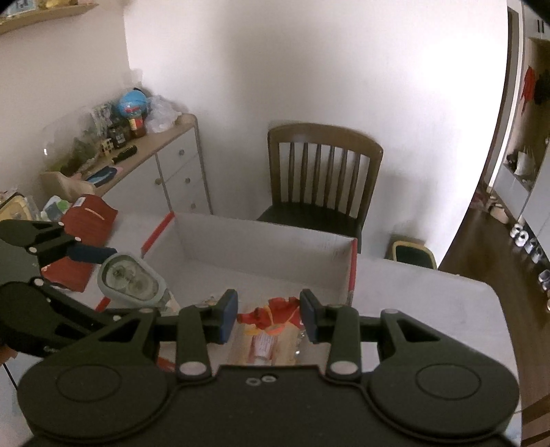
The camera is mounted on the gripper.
Query: How much depth separates the table near [429, 309] from the wooden chair near [324, 175]?
Result: ~699 millimetres.
Query: what depth is the red paper bag near [87, 220] at
Result: ~466 millimetres.
Query: Tell me the distance between the camera and point [485, 261].
Result: ~1387 millimetres.
Query: What's the 3D distance the table near [429, 309] to point [400, 197]?
Result: ~808 millimetres.
Query: What is the direct line distance between the red paper bag near [87, 220] and the wooden chair near [324, 175]?
Result: ~889 millimetres.
